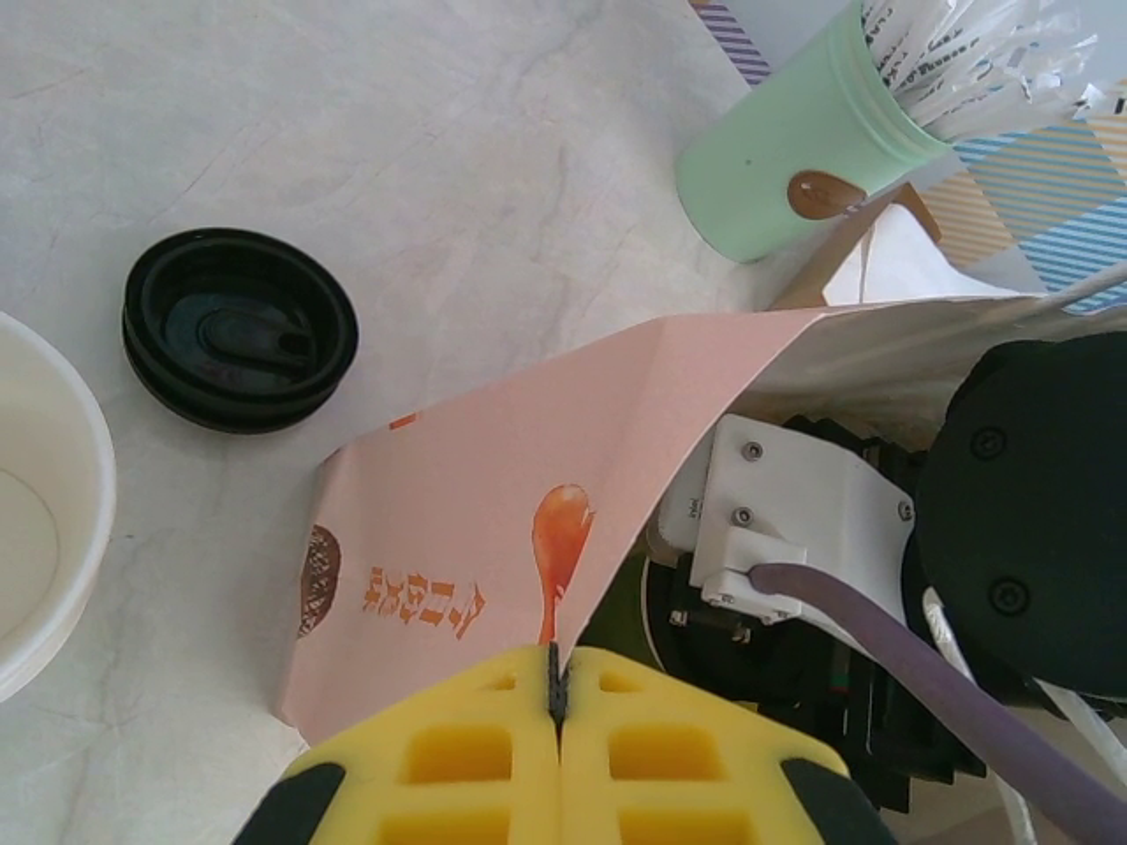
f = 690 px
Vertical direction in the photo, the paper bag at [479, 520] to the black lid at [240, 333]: up.
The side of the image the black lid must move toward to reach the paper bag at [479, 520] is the right.
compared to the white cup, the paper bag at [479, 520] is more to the right in this shot.
